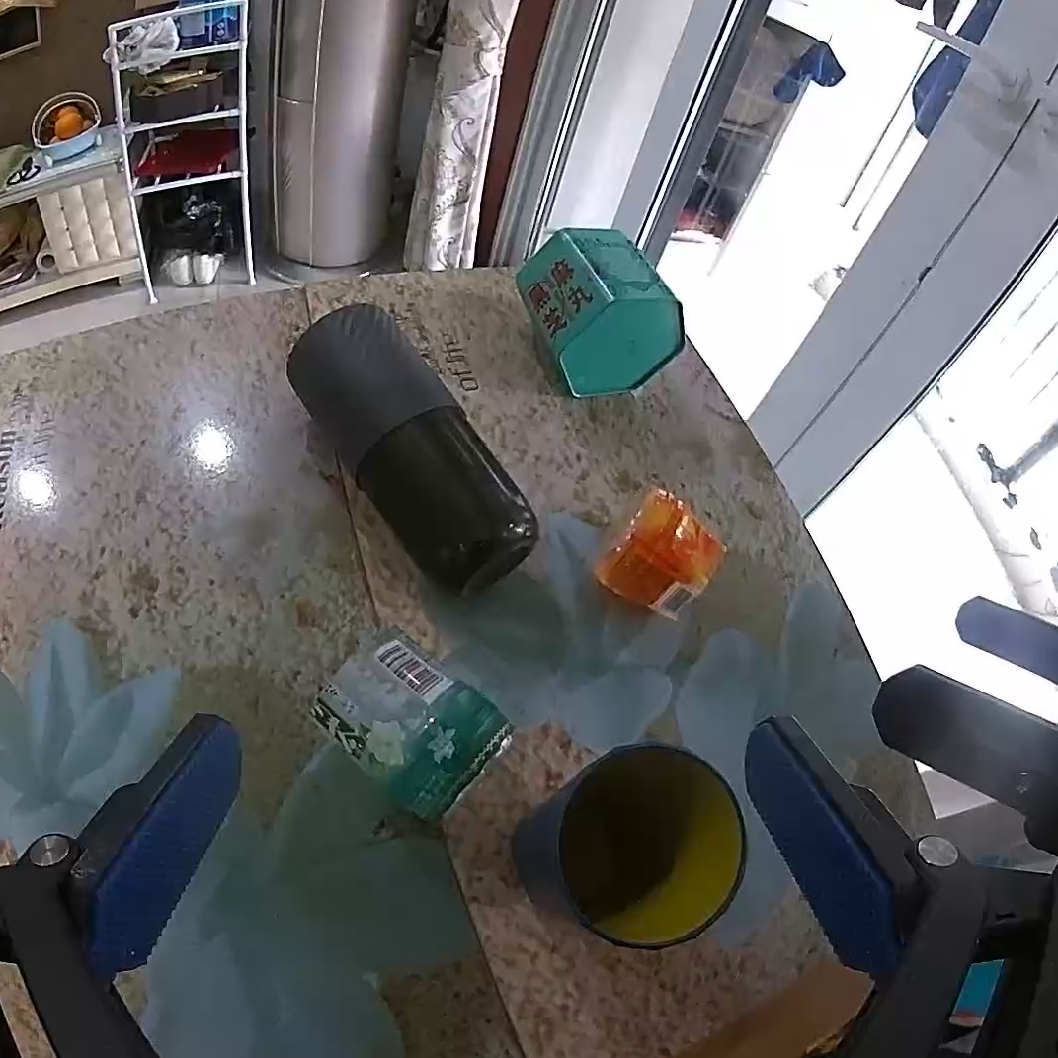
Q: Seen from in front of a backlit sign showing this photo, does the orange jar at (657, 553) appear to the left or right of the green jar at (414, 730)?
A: right
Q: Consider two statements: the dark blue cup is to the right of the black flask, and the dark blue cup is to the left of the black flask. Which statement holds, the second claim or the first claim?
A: the first claim
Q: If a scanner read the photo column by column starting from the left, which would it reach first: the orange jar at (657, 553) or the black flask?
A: the black flask
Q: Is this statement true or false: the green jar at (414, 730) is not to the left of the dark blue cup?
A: false
